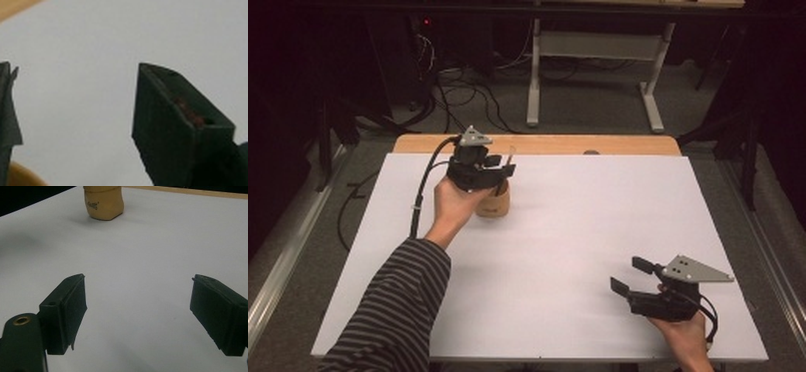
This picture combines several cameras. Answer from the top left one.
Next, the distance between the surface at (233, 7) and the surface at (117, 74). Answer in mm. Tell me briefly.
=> Somewhere around 164 mm.
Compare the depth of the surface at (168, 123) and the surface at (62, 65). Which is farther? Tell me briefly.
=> It's the surface at (62, 65).
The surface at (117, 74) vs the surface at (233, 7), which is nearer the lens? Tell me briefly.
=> Should be the surface at (117, 74).
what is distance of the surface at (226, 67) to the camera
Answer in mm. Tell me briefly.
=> Maybe 355 mm.
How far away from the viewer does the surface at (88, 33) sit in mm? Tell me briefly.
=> 344 mm, roughly.
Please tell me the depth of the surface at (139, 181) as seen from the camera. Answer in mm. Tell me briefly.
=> Its depth is about 264 mm.
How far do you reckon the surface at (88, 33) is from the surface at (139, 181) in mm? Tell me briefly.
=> I get 147 mm.
